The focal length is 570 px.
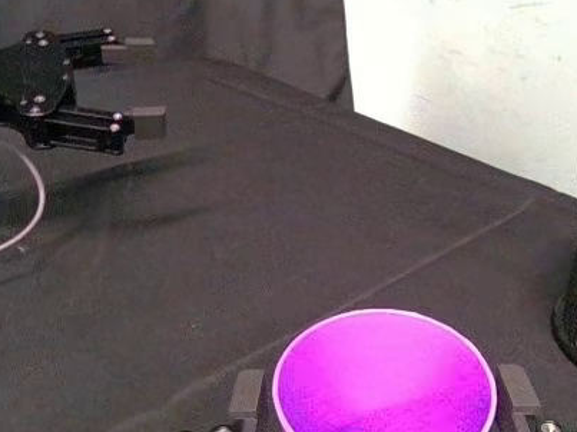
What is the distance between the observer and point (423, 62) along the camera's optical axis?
0.890 meters

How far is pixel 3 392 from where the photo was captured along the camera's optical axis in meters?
0.283

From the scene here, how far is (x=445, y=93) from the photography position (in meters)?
0.870

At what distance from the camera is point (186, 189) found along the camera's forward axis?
1.530ft

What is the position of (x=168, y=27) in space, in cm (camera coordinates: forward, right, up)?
(83.0, -17.3, 27.4)

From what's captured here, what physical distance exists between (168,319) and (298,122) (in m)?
0.324

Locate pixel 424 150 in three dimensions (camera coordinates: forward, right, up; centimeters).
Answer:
(50.9, 12.5, 6.0)

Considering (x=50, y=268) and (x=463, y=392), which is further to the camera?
(x=50, y=268)

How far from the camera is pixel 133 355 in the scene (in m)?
0.299

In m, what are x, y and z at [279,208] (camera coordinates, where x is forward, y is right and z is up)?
(0.431, -0.006, 0.006)

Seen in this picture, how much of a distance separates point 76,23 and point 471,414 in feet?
2.517

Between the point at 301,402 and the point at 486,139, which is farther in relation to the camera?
the point at 486,139

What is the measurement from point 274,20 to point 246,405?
804mm

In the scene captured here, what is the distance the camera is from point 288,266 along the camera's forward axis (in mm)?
361

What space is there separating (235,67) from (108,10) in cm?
18.5

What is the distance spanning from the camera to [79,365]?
0.295 metres

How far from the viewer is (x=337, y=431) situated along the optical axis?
0.175 meters

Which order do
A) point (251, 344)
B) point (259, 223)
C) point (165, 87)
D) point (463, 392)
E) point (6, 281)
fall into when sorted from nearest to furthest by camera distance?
1. point (463, 392)
2. point (251, 344)
3. point (6, 281)
4. point (259, 223)
5. point (165, 87)

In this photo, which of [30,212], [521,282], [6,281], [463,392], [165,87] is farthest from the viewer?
[165,87]

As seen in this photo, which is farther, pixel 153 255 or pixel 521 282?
pixel 153 255

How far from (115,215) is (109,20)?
457mm

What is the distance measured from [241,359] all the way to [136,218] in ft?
0.588

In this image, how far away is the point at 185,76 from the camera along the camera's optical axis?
763mm
